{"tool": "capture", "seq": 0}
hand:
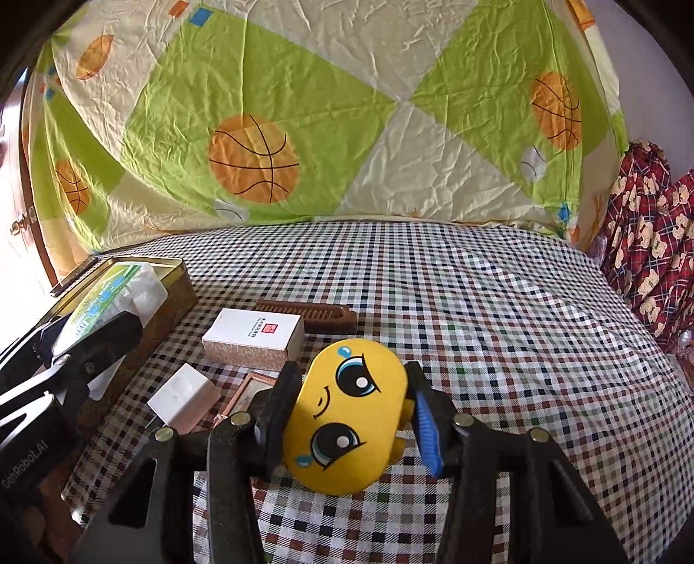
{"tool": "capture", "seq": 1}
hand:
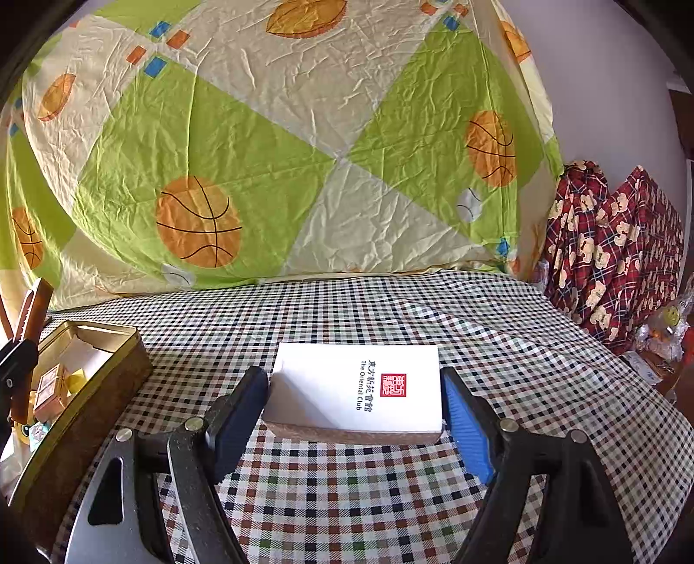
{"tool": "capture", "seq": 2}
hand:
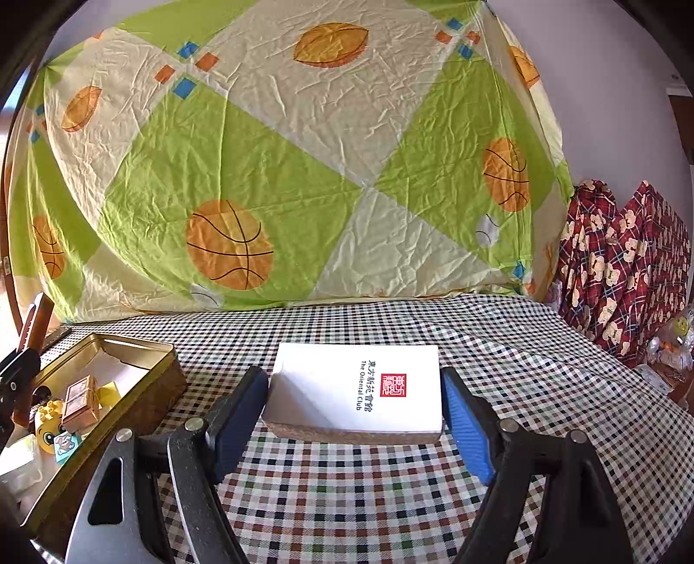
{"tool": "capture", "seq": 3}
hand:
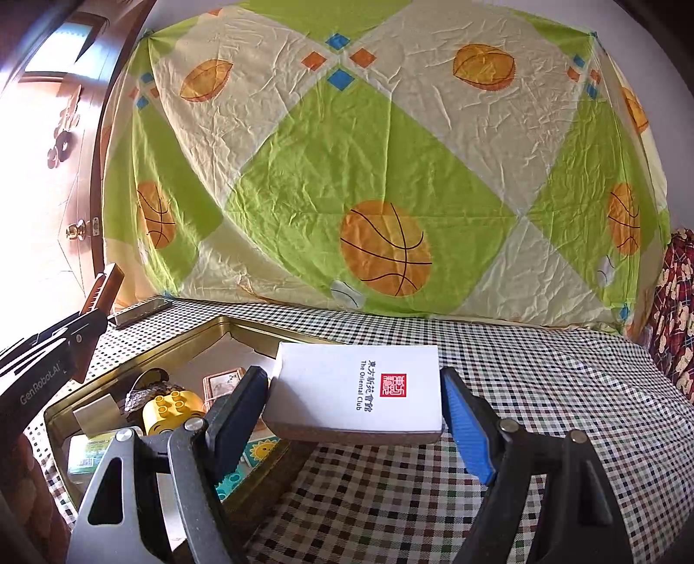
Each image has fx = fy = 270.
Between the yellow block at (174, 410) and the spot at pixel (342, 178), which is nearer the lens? Checking the spot at pixel (342, 178) against the yellow block at (174, 410), the one with less depth is the yellow block at (174, 410).
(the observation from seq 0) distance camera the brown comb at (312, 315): The range from the camera to the brown comb at (312, 315) is 229 millimeters.
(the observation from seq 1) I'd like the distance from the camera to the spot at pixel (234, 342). The spot at pixel (234, 342) appears at a camera distance of 300 millimeters.
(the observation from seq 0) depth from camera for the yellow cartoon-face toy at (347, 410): Along the camera's viewing axis, the yellow cartoon-face toy at (347, 410) is 88 millimeters out.
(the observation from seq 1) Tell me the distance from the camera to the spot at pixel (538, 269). The camera sees the spot at pixel (538, 269) at a depth of 549 millimeters.
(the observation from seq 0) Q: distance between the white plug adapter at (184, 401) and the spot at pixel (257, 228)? The distance of the white plug adapter at (184, 401) from the spot at pixel (257, 228) is about 374 millimeters.
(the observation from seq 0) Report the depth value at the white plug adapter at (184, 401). The depth at the white plug adapter at (184, 401) is 143 millimeters.
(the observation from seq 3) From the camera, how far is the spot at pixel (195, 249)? Seen from the camera, the spot at pixel (195, 249) lies at a depth of 489 millimeters.
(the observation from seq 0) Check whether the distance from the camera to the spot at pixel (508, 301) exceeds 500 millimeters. No
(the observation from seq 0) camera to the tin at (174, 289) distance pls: By my estimate, the tin at (174, 289) is 232 millimeters from the camera.
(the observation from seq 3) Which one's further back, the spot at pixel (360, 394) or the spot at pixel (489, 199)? Between the spot at pixel (360, 394) and the spot at pixel (489, 199), the object deeper in the scene is the spot at pixel (489, 199).
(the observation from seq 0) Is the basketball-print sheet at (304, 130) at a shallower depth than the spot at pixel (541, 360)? No
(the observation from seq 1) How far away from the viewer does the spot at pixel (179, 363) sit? The distance from the camera to the spot at pixel (179, 363) is 254 millimeters.
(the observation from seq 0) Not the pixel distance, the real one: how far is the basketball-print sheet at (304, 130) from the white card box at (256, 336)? The real-world distance between the basketball-print sheet at (304, 130) and the white card box at (256, 336) is approximately 320 millimeters.
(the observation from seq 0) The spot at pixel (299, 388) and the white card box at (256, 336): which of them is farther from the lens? Of the spot at pixel (299, 388) and the white card box at (256, 336), the camera is farther from the white card box at (256, 336).
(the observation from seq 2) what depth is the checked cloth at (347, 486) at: The photo places the checked cloth at (347, 486) at a depth of 158 millimeters.
